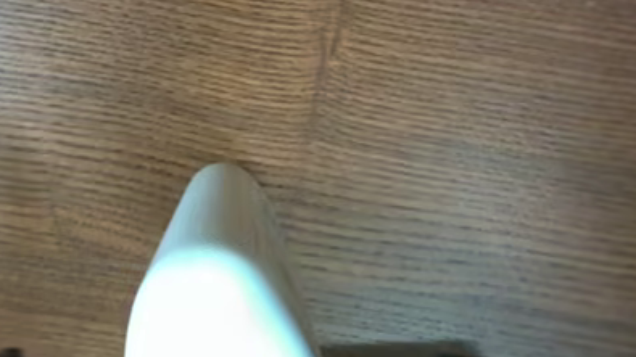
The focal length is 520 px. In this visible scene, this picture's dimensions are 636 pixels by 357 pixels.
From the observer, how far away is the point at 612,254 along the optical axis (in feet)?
0.63

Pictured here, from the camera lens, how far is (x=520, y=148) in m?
0.18

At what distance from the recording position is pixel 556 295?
0.626ft

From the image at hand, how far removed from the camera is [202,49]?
156mm

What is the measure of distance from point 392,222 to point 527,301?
5.7 centimetres

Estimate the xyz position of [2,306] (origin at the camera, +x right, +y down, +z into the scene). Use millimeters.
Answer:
(-104, 42, 159)

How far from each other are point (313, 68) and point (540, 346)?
0.13m

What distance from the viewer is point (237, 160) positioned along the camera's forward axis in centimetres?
16.4

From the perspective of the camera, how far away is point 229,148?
163 millimetres

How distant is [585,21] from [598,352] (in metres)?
0.11

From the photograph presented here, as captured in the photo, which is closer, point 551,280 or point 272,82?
point 272,82

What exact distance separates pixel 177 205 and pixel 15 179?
0.05 meters

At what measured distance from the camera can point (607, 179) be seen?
0.610ft

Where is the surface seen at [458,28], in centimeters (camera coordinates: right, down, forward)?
(4.2, -4.6, 16.8)

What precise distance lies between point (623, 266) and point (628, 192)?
26 millimetres

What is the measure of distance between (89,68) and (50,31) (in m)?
0.02

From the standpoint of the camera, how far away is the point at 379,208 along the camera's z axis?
17.4 cm

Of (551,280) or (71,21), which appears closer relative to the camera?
(71,21)

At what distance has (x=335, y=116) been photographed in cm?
16.6

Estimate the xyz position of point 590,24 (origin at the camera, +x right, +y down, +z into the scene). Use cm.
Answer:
(8.3, -4.8, 17.5)

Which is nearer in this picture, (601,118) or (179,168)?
(179,168)
